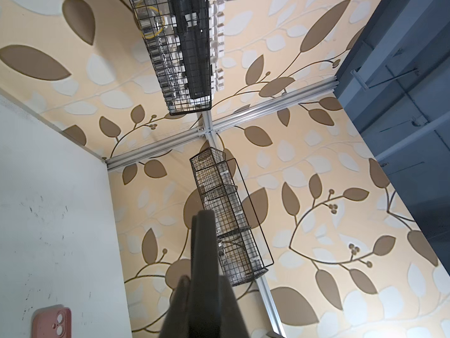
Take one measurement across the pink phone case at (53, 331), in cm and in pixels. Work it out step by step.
Physical size ≈ 7.5 cm
Opposite edges: (30, 331), (71, 331)
Size in pixels = 71 - 30 = 41 px
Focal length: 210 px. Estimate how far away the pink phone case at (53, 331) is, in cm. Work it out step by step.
Distance = focal length × physical size / size in pixels = 210 × 7.5 / 41 = 38.4 cm
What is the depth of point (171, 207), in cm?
78.7
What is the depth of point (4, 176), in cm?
37.8
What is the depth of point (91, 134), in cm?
67.3
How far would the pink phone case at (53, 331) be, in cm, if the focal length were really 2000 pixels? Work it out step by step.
Distance = focal length × physical size / size in pixels = 2000 × 7.5 / 41 = 365.9 cm
